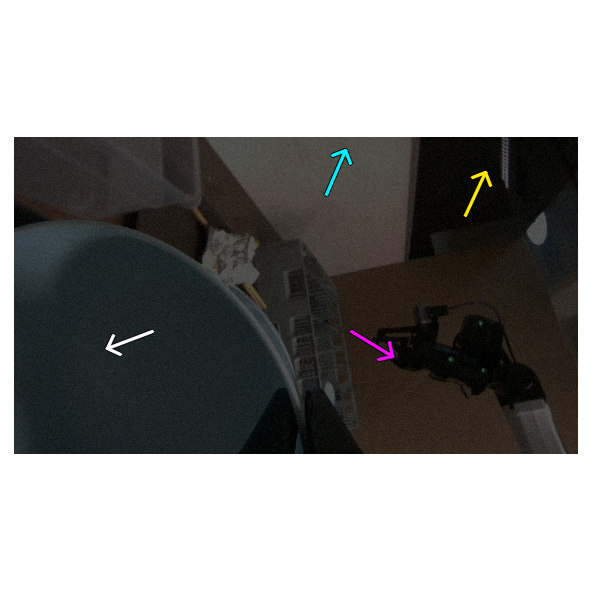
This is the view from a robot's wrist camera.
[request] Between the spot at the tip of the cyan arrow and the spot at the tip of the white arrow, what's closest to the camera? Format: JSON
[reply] {"value": "spot at the tip of the white arrow"}
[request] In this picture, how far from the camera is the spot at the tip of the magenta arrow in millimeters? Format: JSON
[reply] {"value_mm": 668}
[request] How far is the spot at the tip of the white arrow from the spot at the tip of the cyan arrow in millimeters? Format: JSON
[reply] {"value_mm": 609}
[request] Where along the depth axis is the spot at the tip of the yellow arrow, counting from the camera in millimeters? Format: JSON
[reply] {"value_mm": 847}
